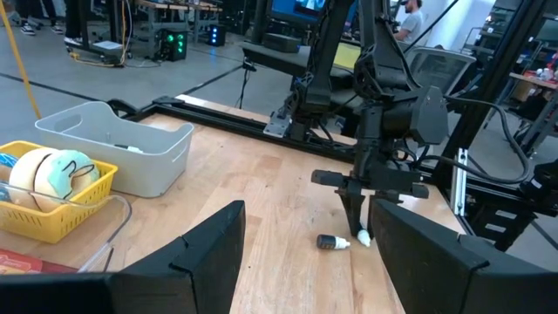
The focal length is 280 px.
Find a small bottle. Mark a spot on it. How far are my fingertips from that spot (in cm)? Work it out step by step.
Where the fingertips would meet: pixel (307, 209), depth ≈ 11.0 cm
Small bottle: pixel (328, 242), depth ≈ 41.1 cm
Ahead = object depth − fingertip depth = 41.1 − 11.0 = 30.1 cm
Right of the fingertips ≈ 5.8 cm
Down from the fingertips ≈ 10.2 cm
Total distance = √(ahead² + right² + down²) = √(30.1² + 5.8² + 10.2²) = 32.3 cm
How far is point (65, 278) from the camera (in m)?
0.04
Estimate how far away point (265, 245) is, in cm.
39.9
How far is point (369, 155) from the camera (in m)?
0.41
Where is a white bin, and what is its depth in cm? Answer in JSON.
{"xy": [84, 129], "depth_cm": 48.6}
